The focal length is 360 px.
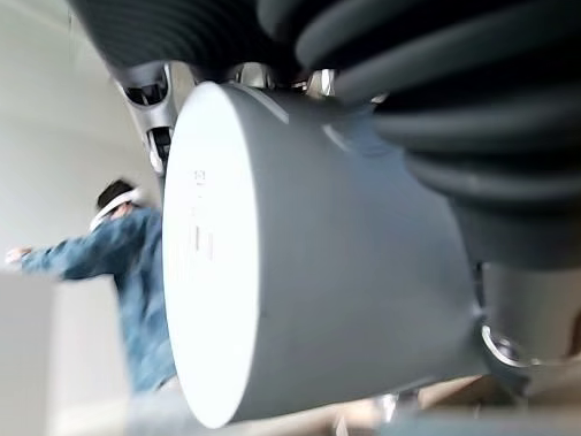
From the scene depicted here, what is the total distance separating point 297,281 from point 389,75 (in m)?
0.042

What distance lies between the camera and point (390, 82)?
6.4cm

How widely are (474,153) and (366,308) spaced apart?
0.039 m

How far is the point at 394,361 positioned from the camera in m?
0.091

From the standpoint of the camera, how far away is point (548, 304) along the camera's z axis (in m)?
0.078

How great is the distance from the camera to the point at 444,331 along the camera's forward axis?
94 millimetres

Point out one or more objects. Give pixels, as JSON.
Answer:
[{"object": "person", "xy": [139, 261]}]

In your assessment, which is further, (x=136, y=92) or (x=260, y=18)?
(x=136, y=92)

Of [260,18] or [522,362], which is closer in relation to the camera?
[260,18]

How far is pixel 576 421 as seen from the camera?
0.656 feet

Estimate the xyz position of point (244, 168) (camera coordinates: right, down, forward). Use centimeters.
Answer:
(-1.0, -1.0, 7.6)

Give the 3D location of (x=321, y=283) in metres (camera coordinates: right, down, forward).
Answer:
(0.007, 0.014, 0.077)

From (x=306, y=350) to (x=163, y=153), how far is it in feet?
0.335

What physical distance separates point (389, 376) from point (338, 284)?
34 mm

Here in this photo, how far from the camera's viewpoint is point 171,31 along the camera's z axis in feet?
0.285

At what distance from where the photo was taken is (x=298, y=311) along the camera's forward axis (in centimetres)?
7.7

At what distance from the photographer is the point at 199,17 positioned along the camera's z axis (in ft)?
0.274

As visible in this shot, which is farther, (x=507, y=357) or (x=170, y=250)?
(x=170, y=250)
